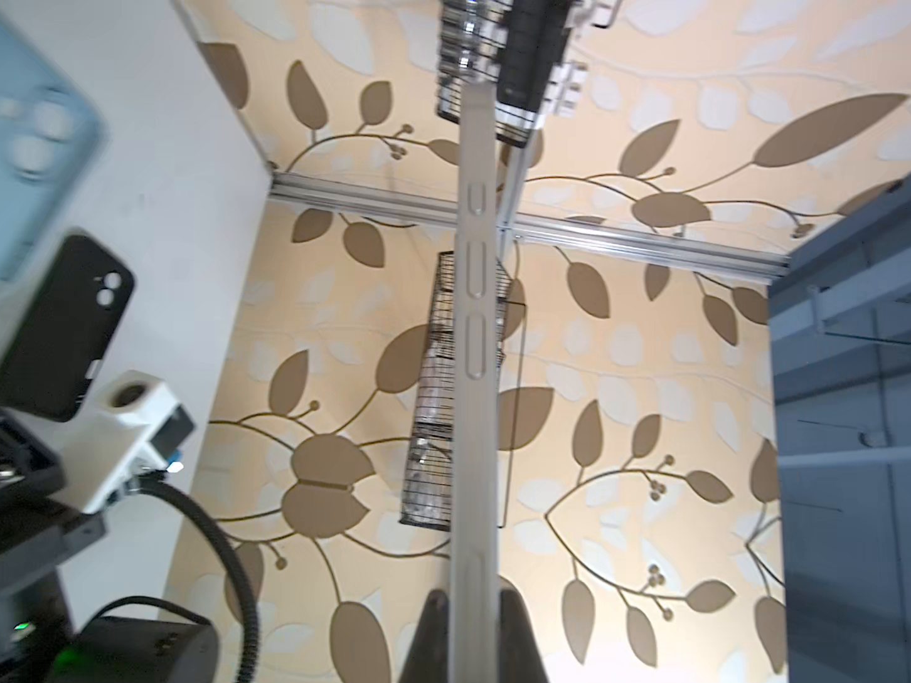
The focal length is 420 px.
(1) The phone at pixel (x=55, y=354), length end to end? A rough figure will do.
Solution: approx. 15 cm
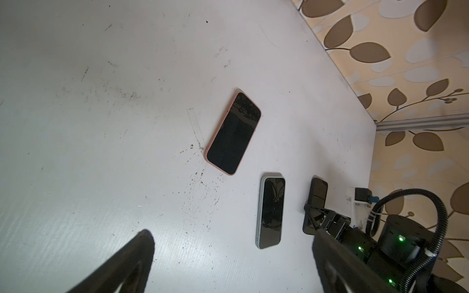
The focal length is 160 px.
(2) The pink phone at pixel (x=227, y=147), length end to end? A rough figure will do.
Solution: approx. 15 cm
